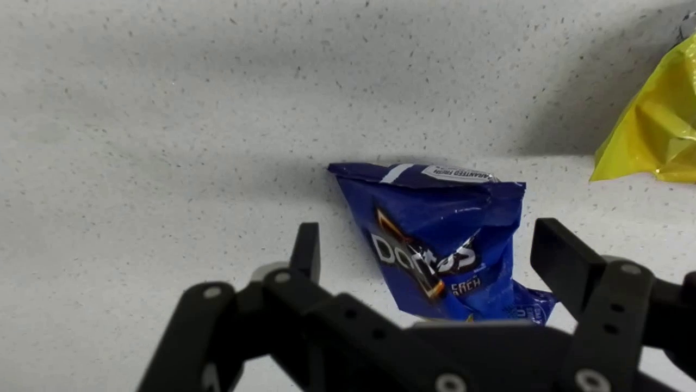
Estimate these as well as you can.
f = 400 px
Can you tell how far the blue bag @ x=435, y=234 is from the camera in cm?
22.8 cm
Can you tell how far the surface at x=137, y=29 is from the camera in cm?
21.7 cm
How much is the distance from the blue bag @ x=435, y=234 to the surface at x=675, y=257 in cm?
19.8 cm
Tell me: the surface at x=595, y=301 or the surface at x=447, y=289, which is nearer the camera?
the surface at x=595, y=301
closest to cam between the surface at x=675, y=257 and the surface at x=401, y=204?
the surface at x=401, y=204
Camera distance of the surface at x=23, y=224 in cm?
29.6 cm
The surface at x=493, y=318 — depth in cm?
25.9 cm
How far does the surface at x=23, y=224 sit from the surface at x=493, y=318 in cm?
34.2 cm
